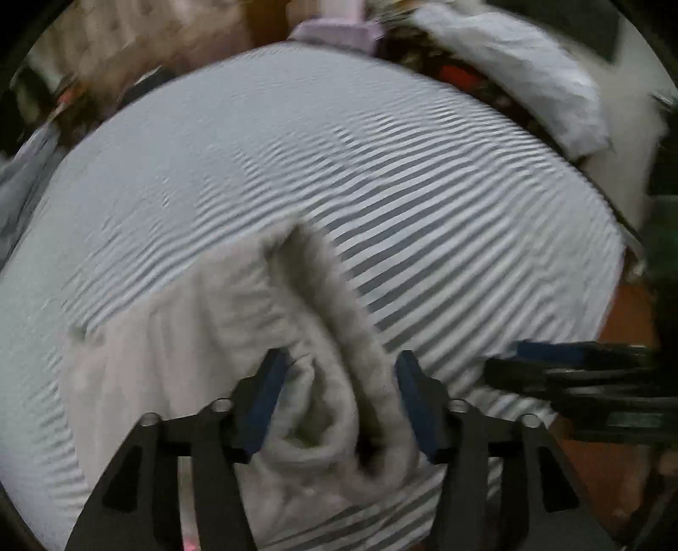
How far back from the lens is the grey-and-white striped bed sheet at pixel (382,170)? Roughly is fine.
Answer: 12 inches
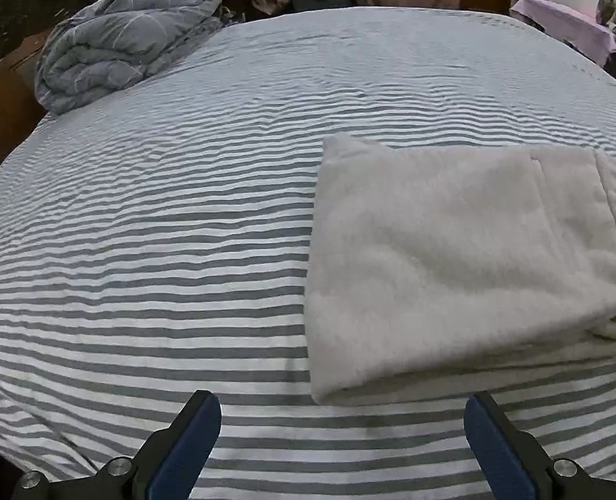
How far back from the lens is the striped bed at pixel (170,267)? Roughly is fine.
Answer: 13 inches
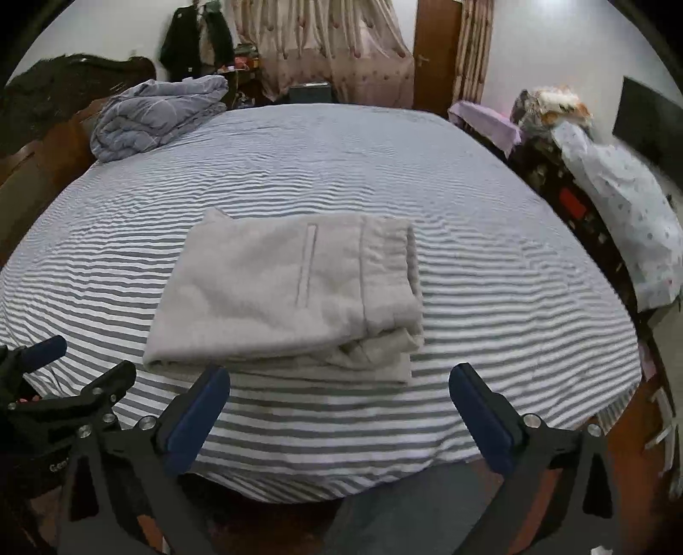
How far back from the lens is pixel (171,148)? Roughly is fine.
Answer: 30 inches
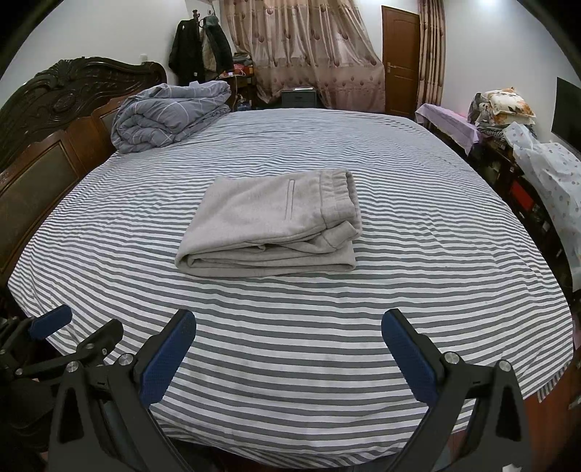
How far back from the lens is pixel (372,300)? Roughly is fine.
Answer: 12 inches
